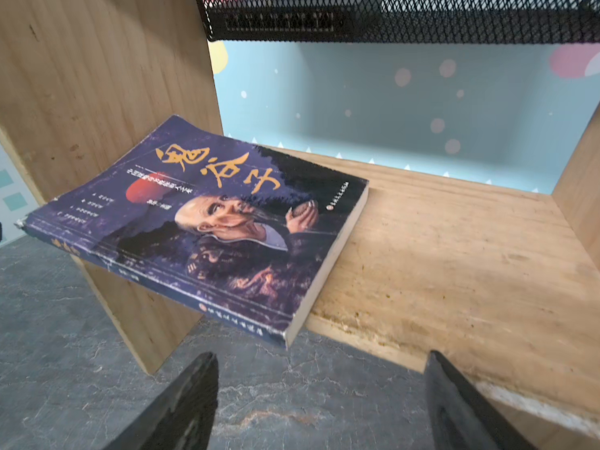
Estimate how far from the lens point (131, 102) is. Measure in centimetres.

24.8cm

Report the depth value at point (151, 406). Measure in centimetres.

7.0cm

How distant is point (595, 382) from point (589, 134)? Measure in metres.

0.184m

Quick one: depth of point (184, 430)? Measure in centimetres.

7.5cm

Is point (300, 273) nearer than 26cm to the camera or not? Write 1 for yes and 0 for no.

1

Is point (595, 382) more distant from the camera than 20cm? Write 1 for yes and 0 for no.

0

